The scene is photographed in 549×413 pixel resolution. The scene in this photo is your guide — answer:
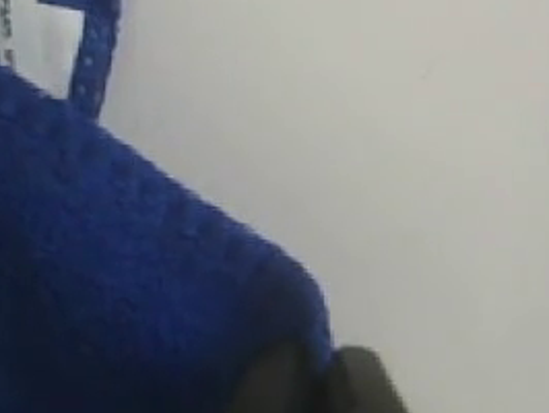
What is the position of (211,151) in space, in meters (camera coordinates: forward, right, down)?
(0.176, -0.011, -0.010)

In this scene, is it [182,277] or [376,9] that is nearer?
[182,277]

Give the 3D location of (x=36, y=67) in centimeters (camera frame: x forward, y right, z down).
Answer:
(16.5, -3.8, -2.3)

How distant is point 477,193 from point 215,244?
62 millimetres

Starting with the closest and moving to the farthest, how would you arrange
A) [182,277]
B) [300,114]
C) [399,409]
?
1. [399,409]
2. [182,277]
3. [300,114]

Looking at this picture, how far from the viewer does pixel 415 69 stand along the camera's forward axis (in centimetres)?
18.0

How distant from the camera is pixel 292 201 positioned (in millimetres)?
178

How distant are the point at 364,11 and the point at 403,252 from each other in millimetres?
44

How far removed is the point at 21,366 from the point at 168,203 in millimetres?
32

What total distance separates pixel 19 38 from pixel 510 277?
0.095 m

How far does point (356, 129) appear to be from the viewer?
179mm

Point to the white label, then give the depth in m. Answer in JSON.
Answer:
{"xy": [21, 32], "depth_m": 0.164}

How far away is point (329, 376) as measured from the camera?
4.20 inches

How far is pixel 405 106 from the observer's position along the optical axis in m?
0.180

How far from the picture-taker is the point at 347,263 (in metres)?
0.180

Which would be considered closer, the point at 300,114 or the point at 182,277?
the point at 182,277

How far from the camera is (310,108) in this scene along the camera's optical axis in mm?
178

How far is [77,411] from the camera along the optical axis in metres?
0.148
